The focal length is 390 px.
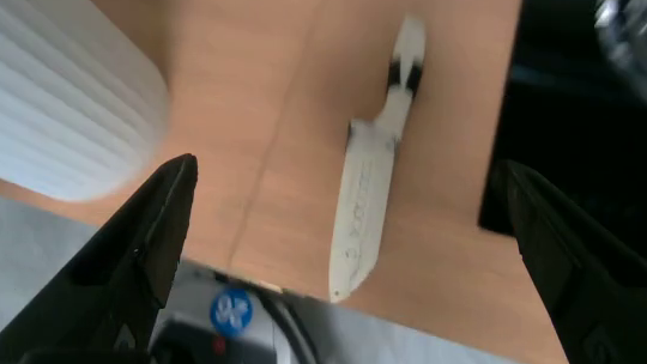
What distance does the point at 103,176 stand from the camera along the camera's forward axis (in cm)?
34.5

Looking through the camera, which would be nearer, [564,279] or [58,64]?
[564,279]

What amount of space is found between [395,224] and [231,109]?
0.626ft

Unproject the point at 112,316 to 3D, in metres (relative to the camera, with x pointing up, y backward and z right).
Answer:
(-0.025, -0.071, -0.038)

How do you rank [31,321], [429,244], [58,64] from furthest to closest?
[429,244], [58,64], [31,321]

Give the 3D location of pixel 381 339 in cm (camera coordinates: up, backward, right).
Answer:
(-41.3, -104.1, 15.1)

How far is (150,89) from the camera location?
36.1 centimetres

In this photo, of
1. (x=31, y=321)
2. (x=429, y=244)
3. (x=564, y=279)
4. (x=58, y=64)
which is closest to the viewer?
(x=31, y=321)

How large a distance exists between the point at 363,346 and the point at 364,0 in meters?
0.886

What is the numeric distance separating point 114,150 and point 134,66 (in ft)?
0.246

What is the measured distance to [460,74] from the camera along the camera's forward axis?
0.382m

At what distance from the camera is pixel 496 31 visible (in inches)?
15.51

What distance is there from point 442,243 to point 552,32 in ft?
0.784

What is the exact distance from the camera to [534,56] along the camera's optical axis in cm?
38.0

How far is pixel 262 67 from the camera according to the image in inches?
15.65

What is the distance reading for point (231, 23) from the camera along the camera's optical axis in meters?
0.415

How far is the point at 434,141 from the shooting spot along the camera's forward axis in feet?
1.191

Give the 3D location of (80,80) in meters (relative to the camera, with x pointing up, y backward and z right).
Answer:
(0.072, -0.277, -0.173)

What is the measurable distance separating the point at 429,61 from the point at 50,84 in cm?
31.7

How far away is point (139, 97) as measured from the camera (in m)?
0.344

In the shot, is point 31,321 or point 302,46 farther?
point 302,46

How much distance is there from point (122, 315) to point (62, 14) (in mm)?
257
